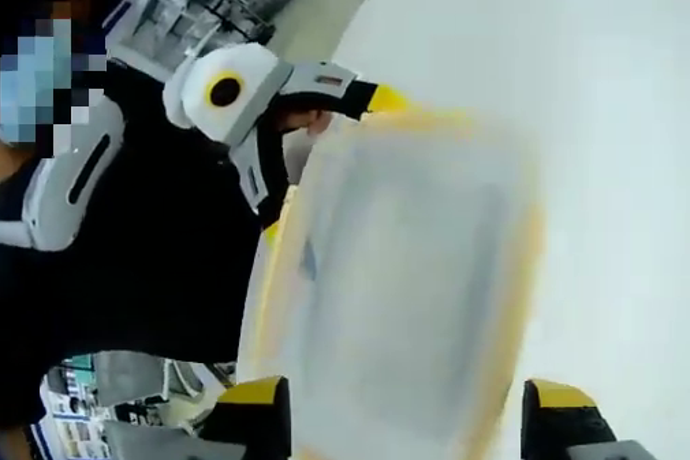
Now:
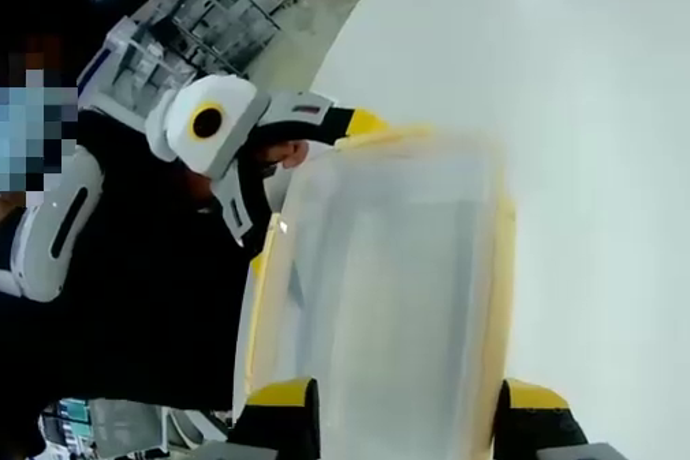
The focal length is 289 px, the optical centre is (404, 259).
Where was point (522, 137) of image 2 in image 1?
[555, 134]
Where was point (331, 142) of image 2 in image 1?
[354, 116]
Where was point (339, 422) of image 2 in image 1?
[340, 398]
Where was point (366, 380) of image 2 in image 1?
[371, 361]
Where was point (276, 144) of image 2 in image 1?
[298, 112]
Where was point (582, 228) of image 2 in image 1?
[602, 243]
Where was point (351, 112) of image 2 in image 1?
[374, 87]
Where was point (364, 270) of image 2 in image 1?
[378, 252]
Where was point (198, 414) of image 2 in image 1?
[202, 366]
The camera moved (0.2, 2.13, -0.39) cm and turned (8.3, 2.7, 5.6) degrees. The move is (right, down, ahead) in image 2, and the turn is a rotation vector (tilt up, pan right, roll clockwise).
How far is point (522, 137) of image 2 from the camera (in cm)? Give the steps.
Match in image 1: (555, 134)
Lens distortion: too large to triangulate
Depth ≈ 20.5 cm
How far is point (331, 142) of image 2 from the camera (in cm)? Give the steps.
Match in image 1: (354, 116)
Lens distortion: too large to triangulate
Depth ≈ 20.0 cm
